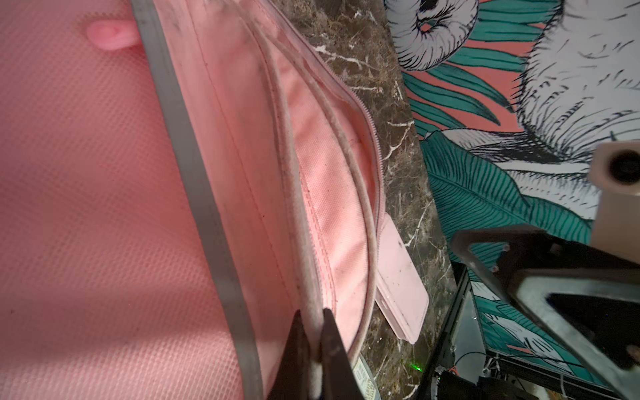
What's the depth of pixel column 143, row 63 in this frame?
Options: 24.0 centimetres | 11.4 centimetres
11.4 centimetres
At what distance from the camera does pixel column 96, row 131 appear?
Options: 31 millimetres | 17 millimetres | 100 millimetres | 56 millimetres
100 millimetres
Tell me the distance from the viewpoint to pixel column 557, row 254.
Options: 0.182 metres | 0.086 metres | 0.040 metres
0.182 metres
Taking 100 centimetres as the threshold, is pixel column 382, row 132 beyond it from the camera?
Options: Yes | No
No
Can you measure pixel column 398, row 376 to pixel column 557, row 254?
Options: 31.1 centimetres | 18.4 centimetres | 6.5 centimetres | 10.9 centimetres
31.1 centimetres
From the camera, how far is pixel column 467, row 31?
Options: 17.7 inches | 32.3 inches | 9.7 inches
17.7 inches
